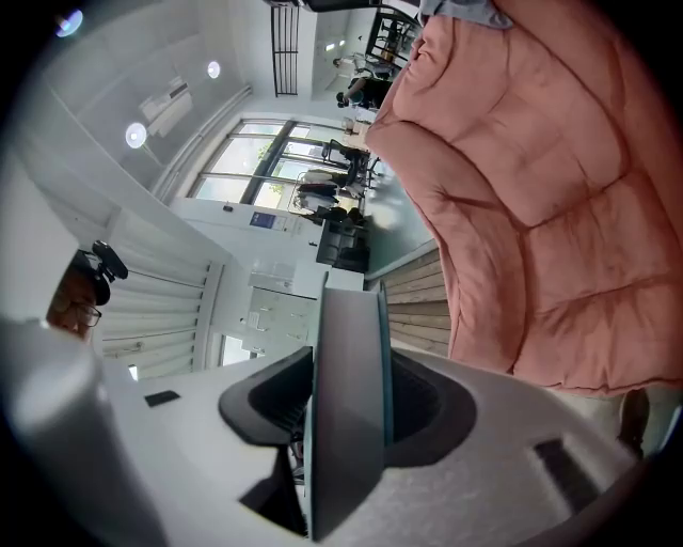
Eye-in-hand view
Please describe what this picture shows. A wide-angle view from a gripper shows a book between its jaws, with a padded pink seat to the right and a bright room with windows, a clothes rack and people in the background.
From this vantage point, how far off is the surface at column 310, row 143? 383 cm
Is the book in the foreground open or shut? The book is shut.
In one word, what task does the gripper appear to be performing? Grasping
